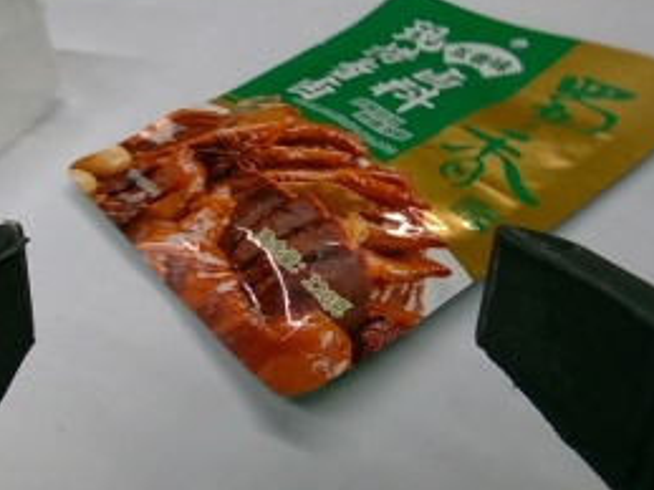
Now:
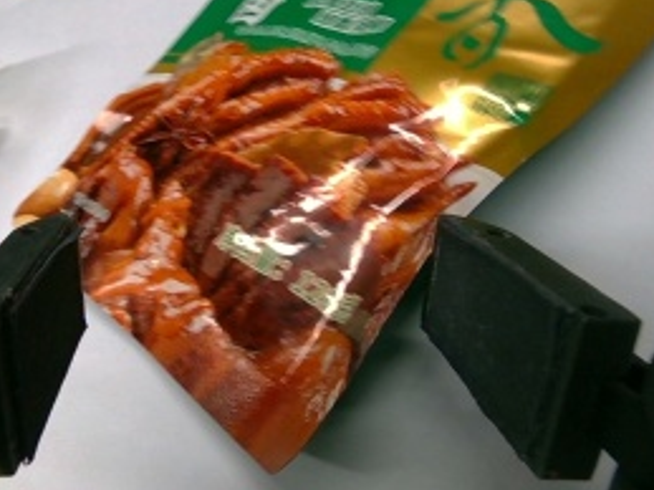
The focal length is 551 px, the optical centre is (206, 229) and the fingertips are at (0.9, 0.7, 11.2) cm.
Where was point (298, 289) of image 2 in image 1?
[307, 284]
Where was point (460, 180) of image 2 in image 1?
[438, 259]
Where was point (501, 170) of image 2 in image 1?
[467, 268]
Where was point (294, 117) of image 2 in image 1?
[327, 173]
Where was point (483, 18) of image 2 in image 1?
[471, 158]
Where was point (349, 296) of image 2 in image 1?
[343, 301]
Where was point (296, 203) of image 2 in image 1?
[318, 230]
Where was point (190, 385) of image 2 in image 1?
[211, 324]
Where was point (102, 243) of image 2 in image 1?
[149, 212]
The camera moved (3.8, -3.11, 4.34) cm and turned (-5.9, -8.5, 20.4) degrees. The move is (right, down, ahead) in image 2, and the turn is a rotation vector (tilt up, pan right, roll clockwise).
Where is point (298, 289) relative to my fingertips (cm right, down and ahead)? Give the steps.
Same point in image 1: (307, 284)
Lens distortion: small
Corrected for the turn = (307, 284) rotated by (5.9, 8.5, -20.4) degrees = (396, 174)
Disparity in y = 174 − 289 = -115 px
Pixels from centre = 174 − 229 = -55 px
Depth = (focal length × move down − pixels from centre × move ahead) ÷ disparity = (551 × (-3.11) − (-55) × 4.34) ÷ (-115) = (-1713.61 − (-238.7)) ÷ (-115) = -1474.91 ÷ (-115) = 12.8 cm
Right of the camera = (x − centre x) × depth ÷ focal length = (298 − 206) × 12.8 ÷ 551 = 2.1 cm
Down from the camera = (y − centre y) × depth ÷ focal length = (289 − 229) × 12.8 ÷ 551 = 1.4 cm
Offset = (right, down, depth) − fingertips = (2.1, 1.4, 12.8) − (0.9, 0.7, 11.2) = (1.2, 0.7, 1.6) cm
Between the fingers? maybe
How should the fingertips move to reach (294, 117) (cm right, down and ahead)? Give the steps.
Same point in image 1: (327, 173)
Lens distortion: small
Corrected for the turn = (327, 173) rotated by (5.9, 8.5, -20.4) degrees = (378, 56)
Disparity in x = 378 − 294 = 84 px
Pixels from centre = 378 − 206 = 172 px
Depth = (focal length × move right − pixels from centre × move ahead) ÷ disparity = (551 × 3.8 − 172 × 4.34) ÷ 84 = (2093.8 − 746.48) ÷ 84 = 1347.32 ÷ 84 = 16.0 cm
Right of the camera = (x − centre x) × depth ÷ focal length = (294 − 206) × 16.0 ÷ 551 = 2.6 cm
Down from the camera = (y − centre y) × depth ÷ focal length = (117 − 229) × 16.0 ÷ 551 = -3.3 cm
Offset = (right, down, depth) − fingertips = (2.6, -3.3, 16.0) − (0.9, 0.7, 11.2) = (1.7, -4.0, 4.8) cm
Between the fingers? no
